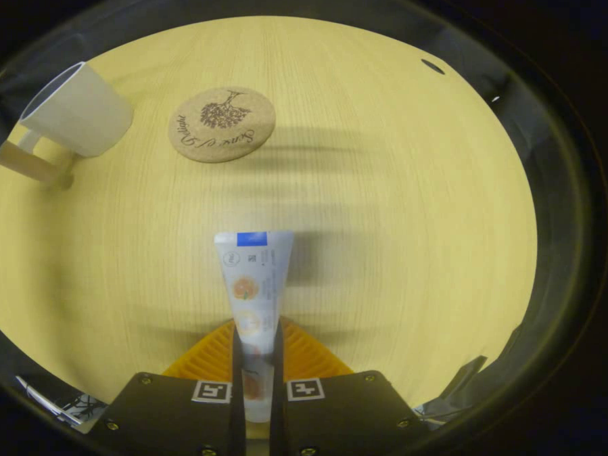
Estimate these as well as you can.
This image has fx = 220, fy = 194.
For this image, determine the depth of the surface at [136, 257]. 12.8 centimetres.
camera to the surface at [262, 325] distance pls 10.7 centimetres.
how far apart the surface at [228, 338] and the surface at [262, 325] 2.4 centimetres.
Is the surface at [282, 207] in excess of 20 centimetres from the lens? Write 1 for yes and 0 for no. 0
